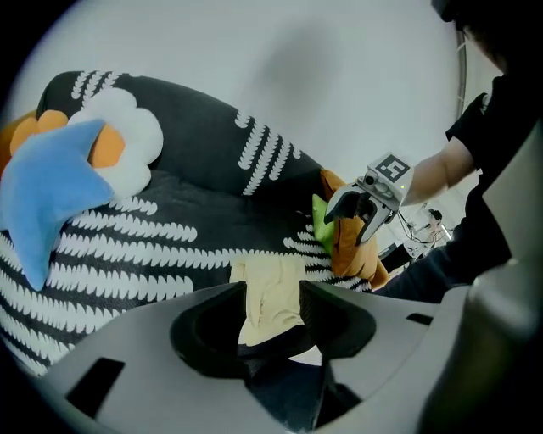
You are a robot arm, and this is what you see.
* **the spot at (313, 257) depth estimate:** 50.2 cm
* **the spot at (384, 179) → the spot at (235, 295) length:** 28.9 cm
* **3D dist the spot at (313, 257) to the spot at (290, 172):** 38.1 cm
